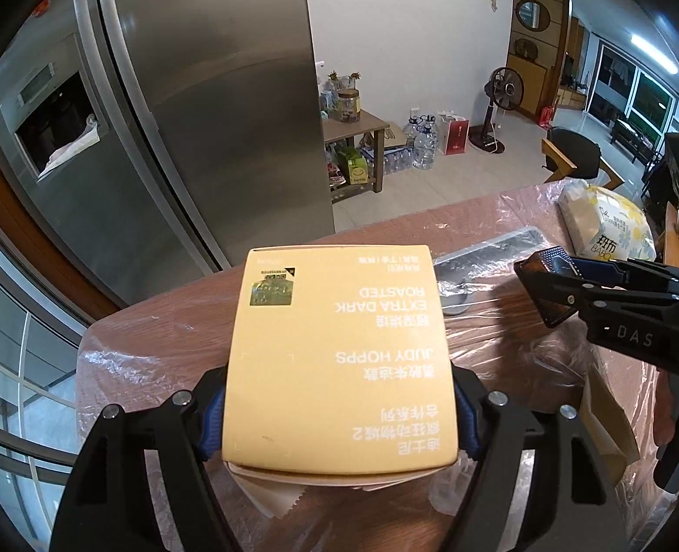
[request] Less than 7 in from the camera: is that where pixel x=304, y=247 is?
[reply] yes
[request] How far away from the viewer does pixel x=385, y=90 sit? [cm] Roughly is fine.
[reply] roughly 138 cm
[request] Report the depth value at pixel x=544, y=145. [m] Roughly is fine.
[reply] roughly 0.75 m
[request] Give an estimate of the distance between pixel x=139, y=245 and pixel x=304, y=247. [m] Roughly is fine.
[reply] roughly 0.80 m
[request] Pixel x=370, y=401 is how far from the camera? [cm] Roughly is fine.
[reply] roughly 7 cm
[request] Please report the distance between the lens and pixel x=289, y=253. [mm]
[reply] roughly 104 mm
